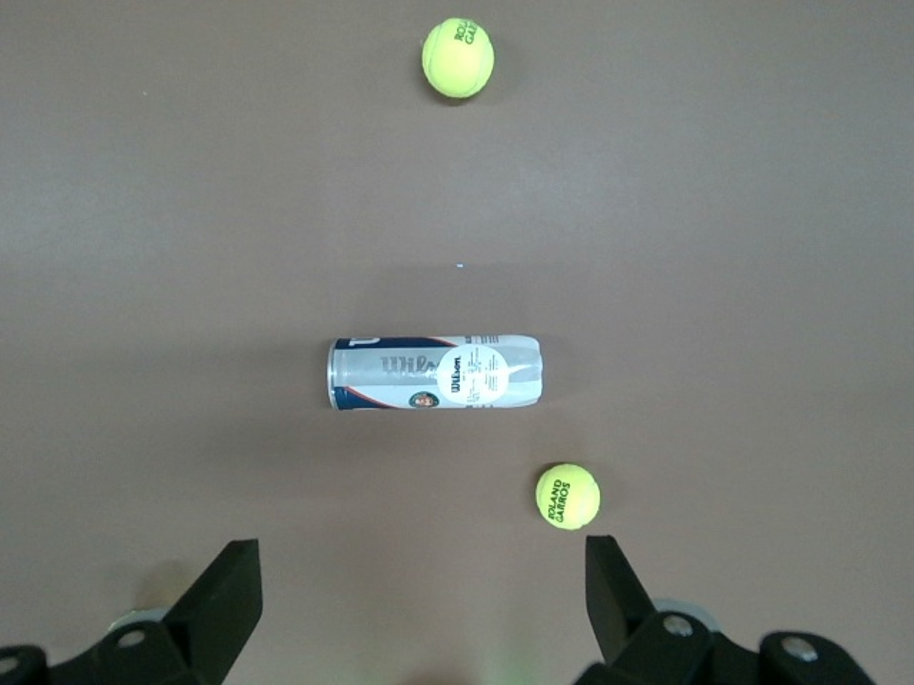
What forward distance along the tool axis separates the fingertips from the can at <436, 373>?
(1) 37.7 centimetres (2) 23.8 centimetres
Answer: 1
